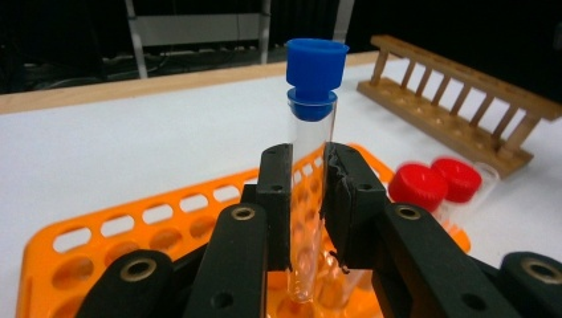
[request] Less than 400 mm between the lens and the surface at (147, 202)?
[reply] yes
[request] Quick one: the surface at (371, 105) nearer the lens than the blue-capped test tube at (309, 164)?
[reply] no
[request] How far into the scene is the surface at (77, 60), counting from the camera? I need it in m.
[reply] about 1.47 m
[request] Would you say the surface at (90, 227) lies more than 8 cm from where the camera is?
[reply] yes
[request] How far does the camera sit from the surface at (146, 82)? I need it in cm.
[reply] about 46 cm
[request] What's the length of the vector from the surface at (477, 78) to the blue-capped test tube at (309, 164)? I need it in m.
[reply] about 0.34 m
